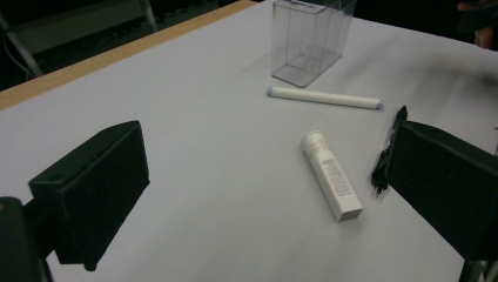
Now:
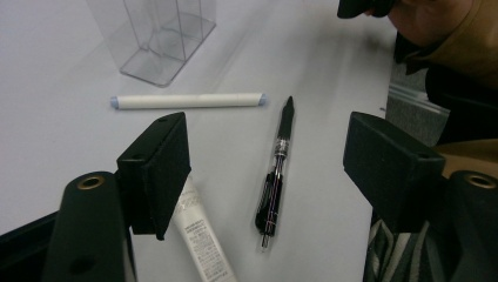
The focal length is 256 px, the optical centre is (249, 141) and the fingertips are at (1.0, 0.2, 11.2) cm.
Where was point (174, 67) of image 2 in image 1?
[310, 77]
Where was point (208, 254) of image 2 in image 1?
[338, 179]
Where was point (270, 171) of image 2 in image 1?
[385, 148]
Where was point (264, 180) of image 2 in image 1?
[379, 154]
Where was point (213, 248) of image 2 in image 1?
[341, 177]
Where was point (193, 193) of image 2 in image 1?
[327, 143]
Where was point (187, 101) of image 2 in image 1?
[321, 97]
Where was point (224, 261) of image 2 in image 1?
[350, 186]
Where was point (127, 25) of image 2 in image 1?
[283, 47]
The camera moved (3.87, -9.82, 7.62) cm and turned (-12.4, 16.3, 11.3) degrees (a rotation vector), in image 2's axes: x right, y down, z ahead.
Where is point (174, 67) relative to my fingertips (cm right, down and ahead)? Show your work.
Match in image 1: (310, 77)
Lens distortion: small
With the camera's turn undone = (310, 77) rotated by (12.4, -16.3, -11.3) degrees = (218, 11)
Parallax in y = 11 - 67 = -56 px
Pixels from centre = 11 - 141 = -130 px
Depth = (focal length × move down - pixels from centre × move ahead) / parallax = (256 × (-9.82) - (-130) × 7.62) / (-56) = (-2513.92 - (-990.6)) / (-56) = -1523.32 / (-56) = 27.2 cm
Right of the camera = (x - centre x) × depth / focal length = (174 - 249) × 27.2 / 256 = -8.0 cm
Down from the camera = (y - centre y) × depth / focal length = (67 - 141) × 27.2 / 256 = -7.9 cm
Offset = (right, down, depth) - fingertips = (-8.0, -7.9, 27.2) - (1.0, 0.2, 11.2) = (-9.0, -8.1, 16.0) cm
Between the fingers? no
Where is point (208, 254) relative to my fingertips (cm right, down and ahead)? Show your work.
Match in image 1: (338, 179)
Lens distortion: small
With the camera's turn undone = (338, 179) rotated by (12.4, -16.3, -11.3) degrees = (262, 113)
Parallax in y = 113 - 254 = -141 px
Pixels from centre = 113 - 141 = -28 px
Depth = (focal length × move down - pixels from centre × move ahead) / parallax = (256 × (-9.82) - (-28) × 7.62) / (-141) = (-2513.92 - (-213.36)) / (-141) = -2300.56 / (-141) = 16.3 cm
Right of the camera = (x - centre x) × depth / focal length = (208 - 249) × 16.3 / 256 = -2.6 cm
Down from the camera = (y - centre y) × depth / focal length = (254 - 141) × 16.3 / 256 = 7.2 cm
Offset = (right, down, depth) - fingertips = (-2.6, 7.2, 16.3) - (1.0, 0.2, 11.2) = (-3.6, 7.0, 5.1) cm
Between the fingers? no
